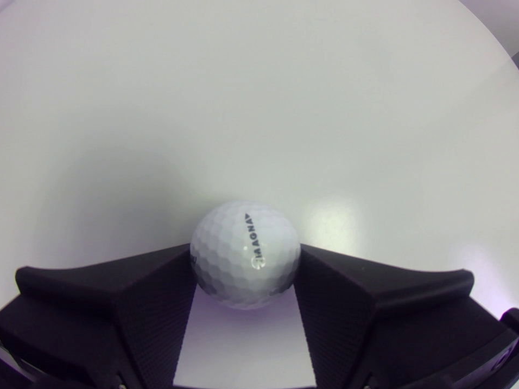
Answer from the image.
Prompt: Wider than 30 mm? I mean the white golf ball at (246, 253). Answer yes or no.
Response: yes

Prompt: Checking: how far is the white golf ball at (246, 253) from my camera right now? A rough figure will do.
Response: I'd say 10 cm.

